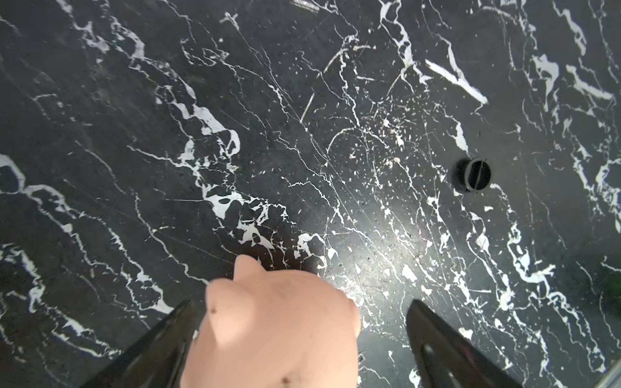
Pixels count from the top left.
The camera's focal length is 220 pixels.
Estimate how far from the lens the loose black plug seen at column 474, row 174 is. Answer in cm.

roughly 22.6 cm

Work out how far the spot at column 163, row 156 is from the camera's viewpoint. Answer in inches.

roughly 7.2 in

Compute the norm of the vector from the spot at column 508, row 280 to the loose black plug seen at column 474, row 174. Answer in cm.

roughly 12.5 cm

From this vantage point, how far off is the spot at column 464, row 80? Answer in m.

roughly 0.221 m

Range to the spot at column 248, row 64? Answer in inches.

roughly 7.4 in

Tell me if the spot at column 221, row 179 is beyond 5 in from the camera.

yes

